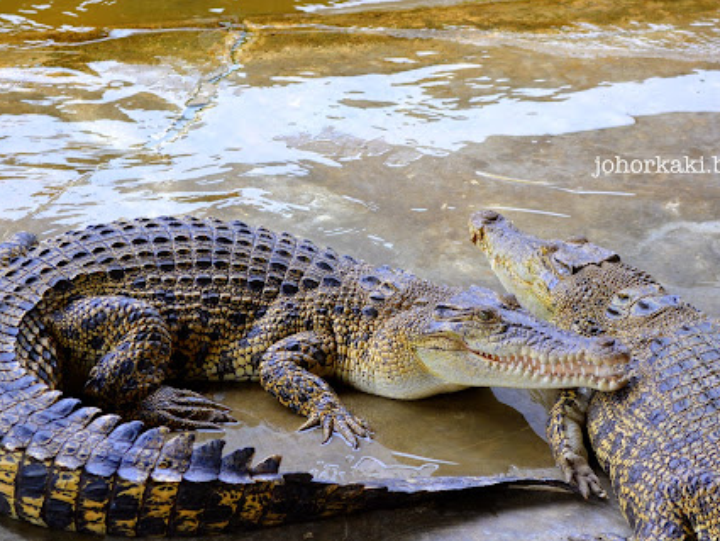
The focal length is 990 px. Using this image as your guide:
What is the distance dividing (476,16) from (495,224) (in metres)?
4.22

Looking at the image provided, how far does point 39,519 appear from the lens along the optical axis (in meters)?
3.18

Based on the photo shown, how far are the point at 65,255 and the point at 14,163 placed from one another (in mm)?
1923

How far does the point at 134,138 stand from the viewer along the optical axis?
621 centimetres

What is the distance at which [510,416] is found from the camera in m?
4.05

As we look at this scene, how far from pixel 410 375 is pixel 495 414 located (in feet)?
1.26

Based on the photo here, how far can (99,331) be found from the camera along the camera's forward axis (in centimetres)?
397

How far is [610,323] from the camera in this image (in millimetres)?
4086

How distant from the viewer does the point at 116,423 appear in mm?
3284

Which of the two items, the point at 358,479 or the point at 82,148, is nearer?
the point at 358,479

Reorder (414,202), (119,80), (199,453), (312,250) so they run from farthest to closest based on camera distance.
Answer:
(119,80) > (414,202) > (312,250) > (199,453)

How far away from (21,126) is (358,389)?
3.30 metres

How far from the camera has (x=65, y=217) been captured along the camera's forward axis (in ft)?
17.2

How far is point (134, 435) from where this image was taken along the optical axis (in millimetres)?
3205

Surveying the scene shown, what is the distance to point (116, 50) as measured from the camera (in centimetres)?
777

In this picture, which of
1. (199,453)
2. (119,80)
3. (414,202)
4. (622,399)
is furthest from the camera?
(119,80)

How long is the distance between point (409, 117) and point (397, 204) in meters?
1.19

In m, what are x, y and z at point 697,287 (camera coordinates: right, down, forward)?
(1.60, 0.08, 4.66)

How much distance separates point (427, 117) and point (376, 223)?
4.71 ft

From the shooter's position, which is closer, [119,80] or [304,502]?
[304,502]

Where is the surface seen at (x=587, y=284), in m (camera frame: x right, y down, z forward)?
(1.00, 0.06, 4.32)

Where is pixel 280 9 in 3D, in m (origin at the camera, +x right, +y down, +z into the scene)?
(-0.71, -2.33, 8.97)

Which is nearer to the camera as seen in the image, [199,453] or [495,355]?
[199,453]
